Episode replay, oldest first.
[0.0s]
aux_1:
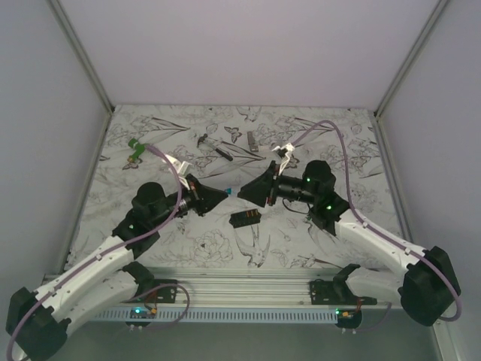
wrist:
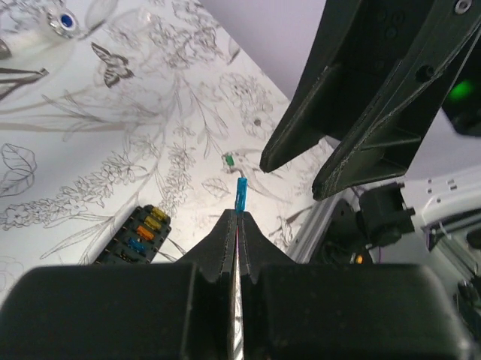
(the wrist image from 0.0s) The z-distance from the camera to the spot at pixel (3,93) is 13.7 inches.
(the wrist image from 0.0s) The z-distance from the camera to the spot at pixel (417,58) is 5.8 inches.
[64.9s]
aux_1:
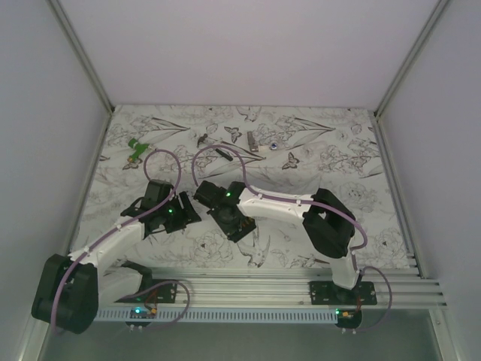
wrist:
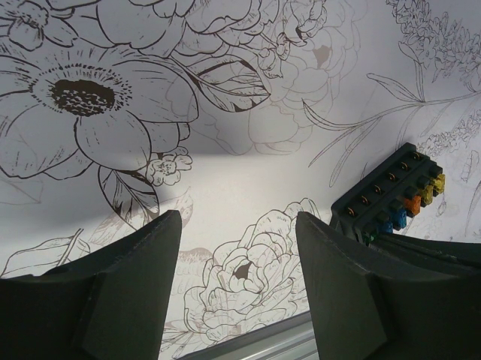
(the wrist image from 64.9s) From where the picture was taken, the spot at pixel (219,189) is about 6.9 inches away.
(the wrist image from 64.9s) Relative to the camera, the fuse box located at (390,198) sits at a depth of 9.1 inches.
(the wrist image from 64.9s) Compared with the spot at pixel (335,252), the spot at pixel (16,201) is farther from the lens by 1.4 inches.
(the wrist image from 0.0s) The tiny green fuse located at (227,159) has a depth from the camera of 20.0 inches.
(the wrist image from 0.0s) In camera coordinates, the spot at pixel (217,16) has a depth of 29.2 inches.
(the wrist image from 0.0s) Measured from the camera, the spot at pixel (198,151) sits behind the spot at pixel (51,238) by 6.8 inches.
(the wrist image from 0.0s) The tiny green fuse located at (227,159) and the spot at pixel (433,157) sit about 21.3 inches from each other.
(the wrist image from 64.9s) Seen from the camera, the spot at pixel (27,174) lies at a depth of 4.8 inches.
